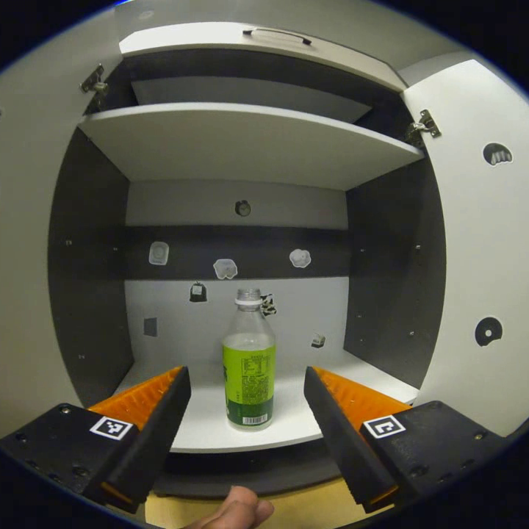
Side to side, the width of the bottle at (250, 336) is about 0.052 m.
